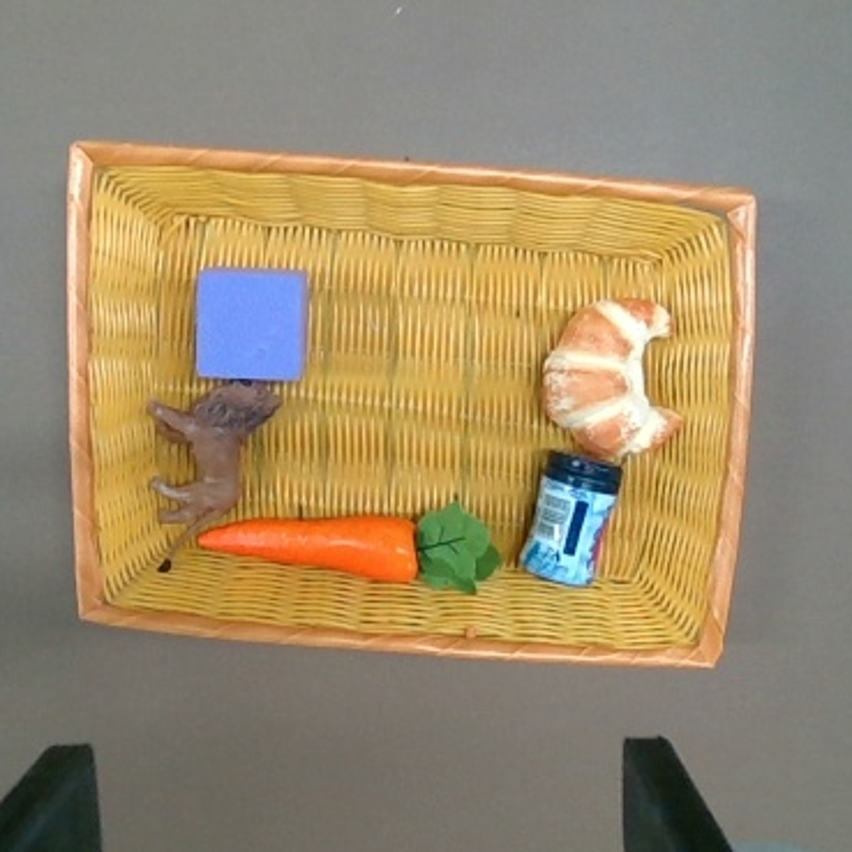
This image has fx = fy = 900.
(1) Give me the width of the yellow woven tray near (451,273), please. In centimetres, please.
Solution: 38.9cm or so.
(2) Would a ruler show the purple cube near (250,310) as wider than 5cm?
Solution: Yes.
